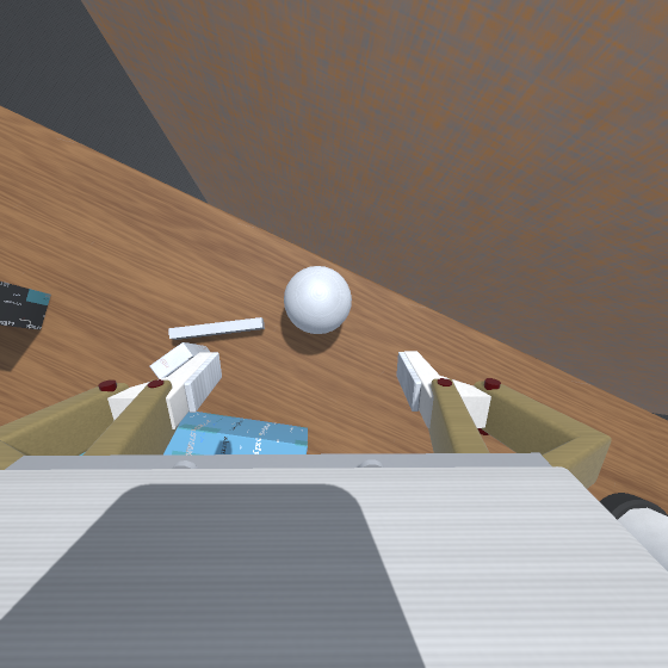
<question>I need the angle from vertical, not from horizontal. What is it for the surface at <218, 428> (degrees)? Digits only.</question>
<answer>2</answer>
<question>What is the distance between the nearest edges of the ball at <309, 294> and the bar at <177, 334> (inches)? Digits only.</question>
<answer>1</answer>
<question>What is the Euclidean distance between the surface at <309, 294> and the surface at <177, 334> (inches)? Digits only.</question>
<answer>6</answer>
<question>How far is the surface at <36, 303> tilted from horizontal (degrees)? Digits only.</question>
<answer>90</answer>
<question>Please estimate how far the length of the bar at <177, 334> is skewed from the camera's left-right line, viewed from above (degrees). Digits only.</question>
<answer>8</answer>
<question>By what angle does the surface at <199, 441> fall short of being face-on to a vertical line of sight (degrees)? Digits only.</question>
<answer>0</answer>
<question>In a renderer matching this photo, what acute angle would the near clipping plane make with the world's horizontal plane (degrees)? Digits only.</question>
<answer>7</answer>
